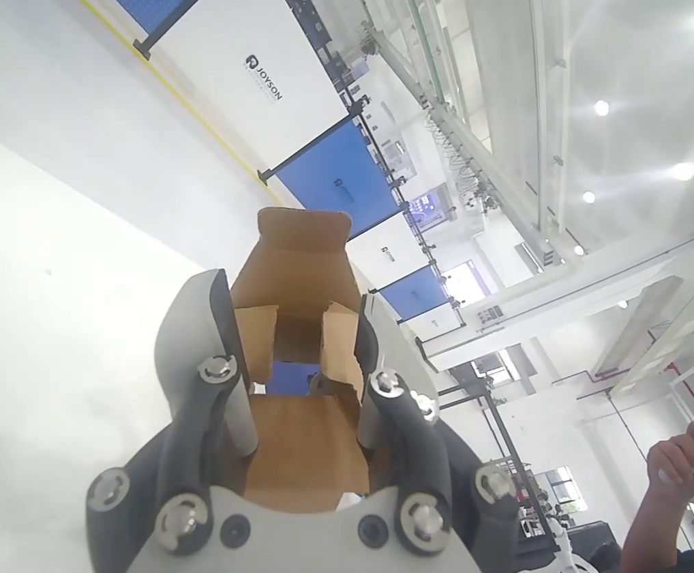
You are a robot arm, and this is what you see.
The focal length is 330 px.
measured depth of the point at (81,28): 6.0 ft.
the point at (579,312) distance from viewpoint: 18.9 ft.
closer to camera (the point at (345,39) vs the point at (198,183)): The point at (198,183).
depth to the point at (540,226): 20.9 ft.
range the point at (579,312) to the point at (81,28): 23.4 ft.
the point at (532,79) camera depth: 15.9 ft.
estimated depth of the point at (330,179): 11.9 ft.
